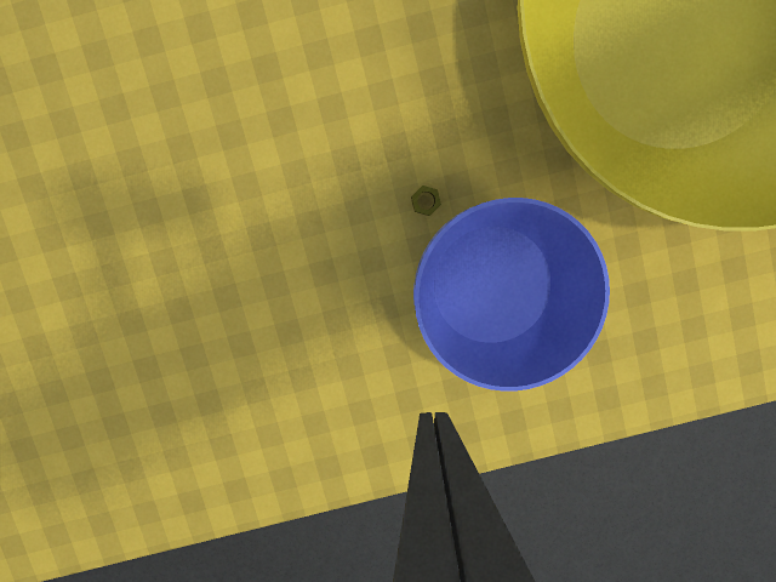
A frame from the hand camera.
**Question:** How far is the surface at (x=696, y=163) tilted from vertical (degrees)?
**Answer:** 52

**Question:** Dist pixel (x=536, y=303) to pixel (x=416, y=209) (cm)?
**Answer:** 10

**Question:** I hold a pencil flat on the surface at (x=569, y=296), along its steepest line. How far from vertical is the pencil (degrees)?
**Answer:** 23

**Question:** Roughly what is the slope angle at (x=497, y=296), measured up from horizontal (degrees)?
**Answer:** 0

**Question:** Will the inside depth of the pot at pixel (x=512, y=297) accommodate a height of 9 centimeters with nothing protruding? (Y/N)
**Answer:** N

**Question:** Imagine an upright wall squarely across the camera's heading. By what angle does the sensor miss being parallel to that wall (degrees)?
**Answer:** 82

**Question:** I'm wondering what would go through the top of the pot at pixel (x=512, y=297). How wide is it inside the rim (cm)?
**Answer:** 10

